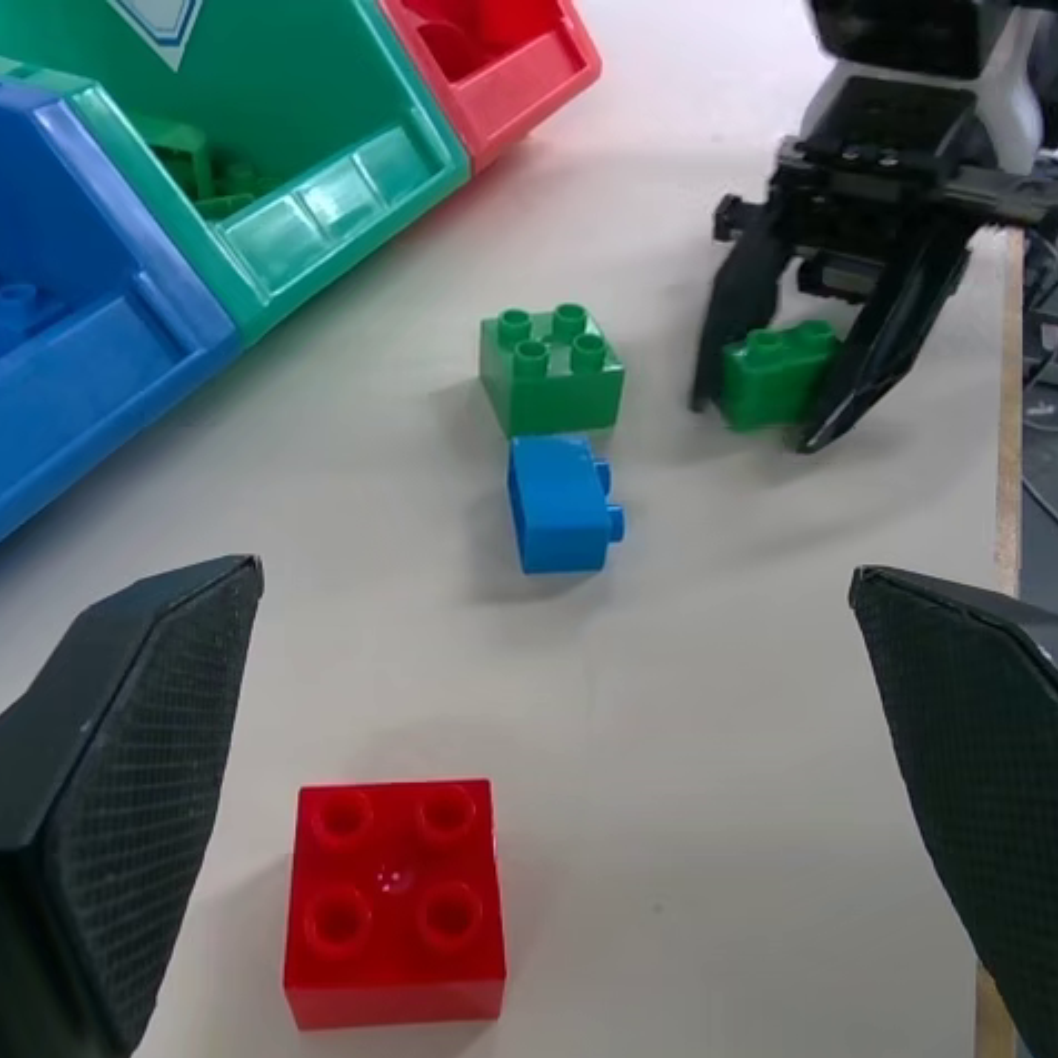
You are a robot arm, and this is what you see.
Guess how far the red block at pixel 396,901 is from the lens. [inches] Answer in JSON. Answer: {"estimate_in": 5}
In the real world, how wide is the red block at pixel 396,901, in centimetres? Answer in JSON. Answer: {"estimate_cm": 3}
